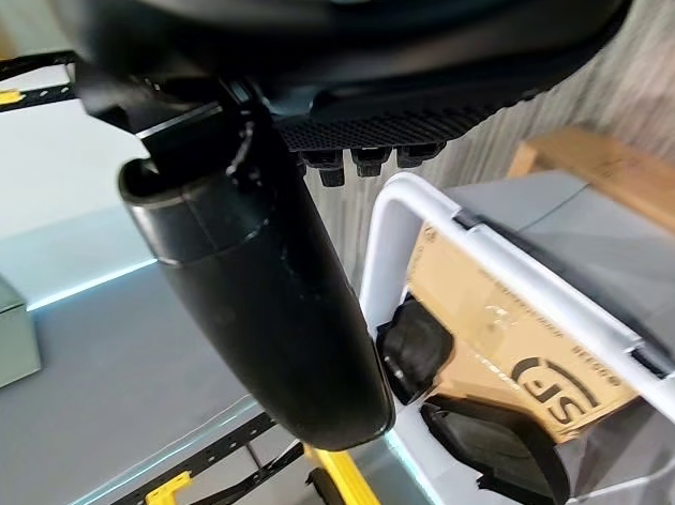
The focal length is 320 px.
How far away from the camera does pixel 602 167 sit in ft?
1.608

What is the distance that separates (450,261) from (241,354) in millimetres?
368

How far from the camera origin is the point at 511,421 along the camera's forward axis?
43.0cm

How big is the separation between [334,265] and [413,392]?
0.619 m

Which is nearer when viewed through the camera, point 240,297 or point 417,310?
point 240,297

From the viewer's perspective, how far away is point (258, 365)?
0.233 feet

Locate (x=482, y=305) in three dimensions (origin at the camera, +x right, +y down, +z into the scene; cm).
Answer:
(17.4, 6.4, 38.5)

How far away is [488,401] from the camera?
47.7 cm

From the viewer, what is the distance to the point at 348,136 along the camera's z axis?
76 millimetres

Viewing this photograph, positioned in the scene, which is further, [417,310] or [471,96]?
[417,310]

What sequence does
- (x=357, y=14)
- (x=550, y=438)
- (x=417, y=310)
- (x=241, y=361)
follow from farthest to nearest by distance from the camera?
1. (x=417, y=310)
2. (x=550, y=438)
3. (x=241, y=361)
4. (x=357, y=14)

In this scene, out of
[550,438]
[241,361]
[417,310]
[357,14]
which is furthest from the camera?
[417,310]

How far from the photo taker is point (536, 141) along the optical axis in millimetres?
565

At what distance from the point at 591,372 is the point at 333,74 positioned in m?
0.370

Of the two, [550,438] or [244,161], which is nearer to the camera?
[244,161]

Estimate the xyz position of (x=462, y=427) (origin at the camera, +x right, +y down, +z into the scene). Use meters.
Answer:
(0.203, 0.286, 0.518)

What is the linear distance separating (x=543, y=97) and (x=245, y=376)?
73.6 cm

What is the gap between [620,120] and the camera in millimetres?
519

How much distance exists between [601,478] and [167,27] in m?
0.585

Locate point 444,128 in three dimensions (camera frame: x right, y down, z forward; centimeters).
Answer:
(2.3, -2.7, 7.2)

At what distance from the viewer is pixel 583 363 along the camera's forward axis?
304 mm

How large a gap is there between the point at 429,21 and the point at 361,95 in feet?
0.050

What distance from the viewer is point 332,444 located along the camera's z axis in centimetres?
8.7
